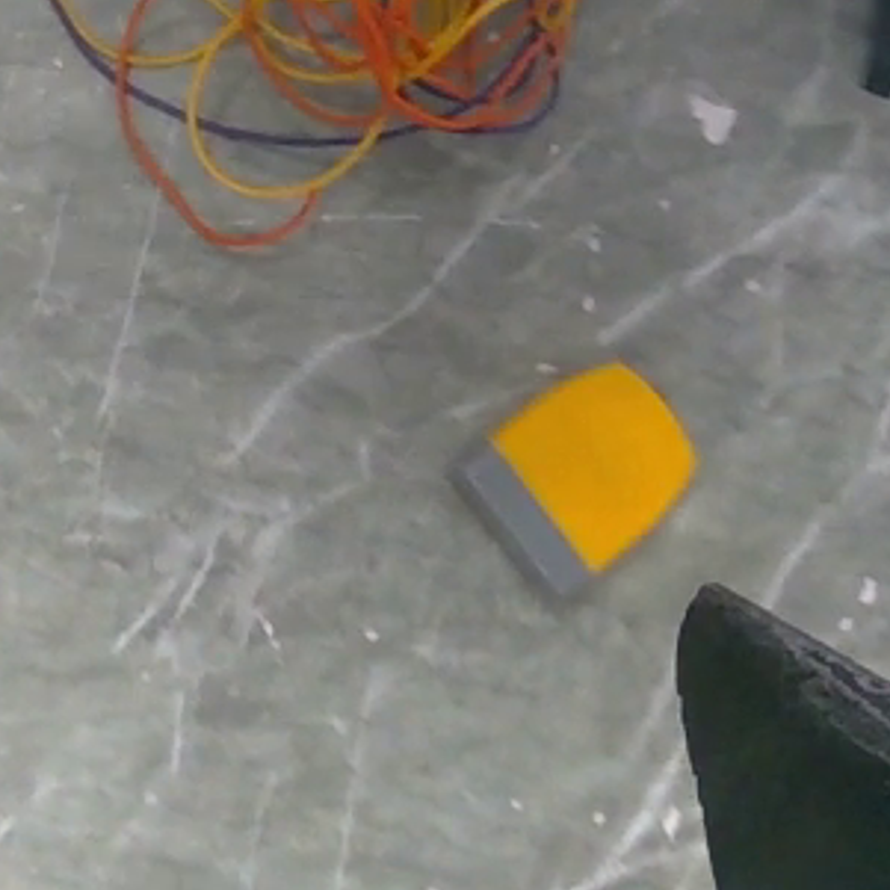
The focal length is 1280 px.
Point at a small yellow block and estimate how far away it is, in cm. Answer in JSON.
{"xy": [572, 477], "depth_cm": 31.7}
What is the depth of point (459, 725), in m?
0.34
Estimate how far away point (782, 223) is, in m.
0.35
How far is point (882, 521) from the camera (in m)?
0.35
